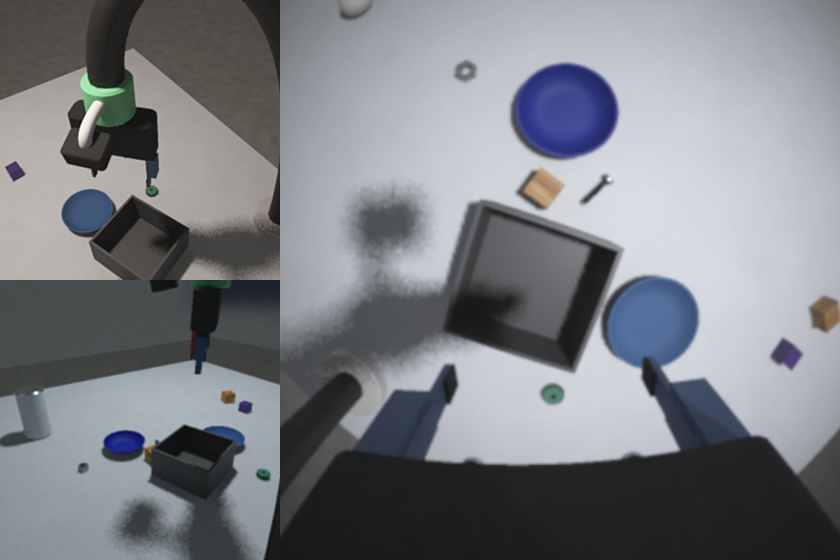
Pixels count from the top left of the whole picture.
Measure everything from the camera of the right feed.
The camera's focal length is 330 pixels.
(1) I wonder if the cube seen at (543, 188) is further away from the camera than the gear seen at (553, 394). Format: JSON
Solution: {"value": false}
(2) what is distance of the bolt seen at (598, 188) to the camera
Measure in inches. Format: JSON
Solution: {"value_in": 12}
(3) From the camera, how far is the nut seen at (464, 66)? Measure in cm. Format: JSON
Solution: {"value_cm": 28}
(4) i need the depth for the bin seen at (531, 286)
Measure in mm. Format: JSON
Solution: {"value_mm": 332}
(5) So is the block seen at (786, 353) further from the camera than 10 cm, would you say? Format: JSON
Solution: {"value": true}
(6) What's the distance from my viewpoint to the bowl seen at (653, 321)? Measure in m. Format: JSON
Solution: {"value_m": 0.34}
